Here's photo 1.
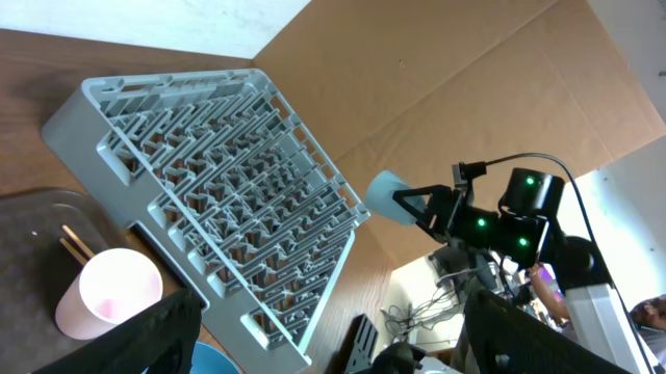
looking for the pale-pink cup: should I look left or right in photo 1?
Left.
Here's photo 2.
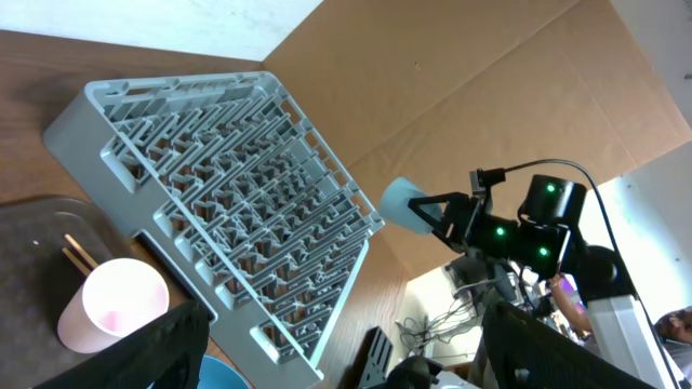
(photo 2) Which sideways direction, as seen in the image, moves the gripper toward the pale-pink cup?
Left.
